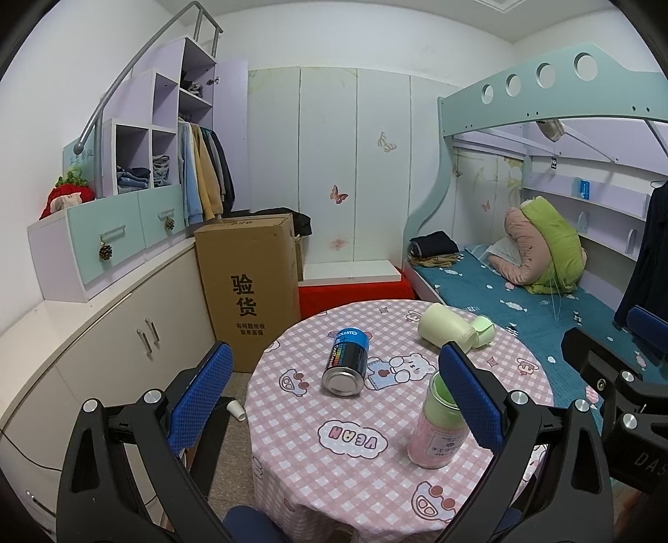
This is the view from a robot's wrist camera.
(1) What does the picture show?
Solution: A bedroom with a round table holding a can and containers, a bed with teal bedding, a large cardboard box and a wardrobe, seen between robot grippers.
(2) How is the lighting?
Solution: Bright and even
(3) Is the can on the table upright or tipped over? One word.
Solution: Upright
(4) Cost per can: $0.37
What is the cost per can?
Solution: $0.37
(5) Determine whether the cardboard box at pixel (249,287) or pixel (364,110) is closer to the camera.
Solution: The cardboard box at pixel (249,287) is closest.
